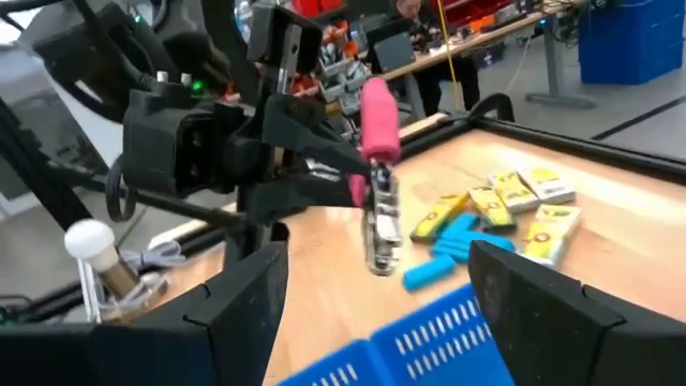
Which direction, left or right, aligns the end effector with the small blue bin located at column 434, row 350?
Right
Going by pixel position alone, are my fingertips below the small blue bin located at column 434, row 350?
No
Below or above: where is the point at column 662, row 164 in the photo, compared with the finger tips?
Above
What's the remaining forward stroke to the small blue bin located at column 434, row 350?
114 millimetres
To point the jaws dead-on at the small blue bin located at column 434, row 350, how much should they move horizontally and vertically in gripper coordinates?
Right 60 millimetres, then down 153 millimetres
